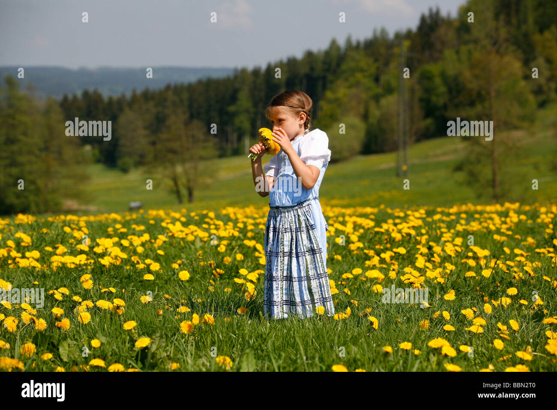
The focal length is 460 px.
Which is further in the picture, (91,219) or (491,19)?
(491,19)

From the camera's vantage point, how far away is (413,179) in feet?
118

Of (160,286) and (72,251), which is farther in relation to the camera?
(72,251)

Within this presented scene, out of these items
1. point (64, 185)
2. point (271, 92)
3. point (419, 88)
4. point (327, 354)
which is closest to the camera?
point (327, 354)

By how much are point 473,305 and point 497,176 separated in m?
17.8

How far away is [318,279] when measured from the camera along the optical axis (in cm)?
300

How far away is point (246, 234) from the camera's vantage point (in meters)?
5.54

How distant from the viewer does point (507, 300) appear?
336 cm

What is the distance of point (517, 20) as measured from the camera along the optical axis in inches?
2901

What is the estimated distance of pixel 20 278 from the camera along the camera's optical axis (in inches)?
145

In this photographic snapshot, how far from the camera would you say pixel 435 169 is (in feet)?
133

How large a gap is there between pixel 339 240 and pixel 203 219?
7.58 feet

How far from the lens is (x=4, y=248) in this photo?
4.49 m

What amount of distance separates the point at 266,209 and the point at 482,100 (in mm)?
13642

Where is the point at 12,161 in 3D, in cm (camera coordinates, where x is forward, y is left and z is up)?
(3741, 2175, 359)

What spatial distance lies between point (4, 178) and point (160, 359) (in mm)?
40050

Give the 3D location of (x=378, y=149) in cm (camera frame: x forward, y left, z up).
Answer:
(6084, -1335, 737)

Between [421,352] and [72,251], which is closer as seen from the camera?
[421,352]

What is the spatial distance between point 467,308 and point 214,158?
3988 centimetres

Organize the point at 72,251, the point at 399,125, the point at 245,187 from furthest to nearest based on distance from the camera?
the point at 245,187
the point at 399,125
the point at 72,251

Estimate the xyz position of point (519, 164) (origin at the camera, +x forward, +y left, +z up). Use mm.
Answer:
(19609, -10300, 1734)

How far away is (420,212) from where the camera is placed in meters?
7.12
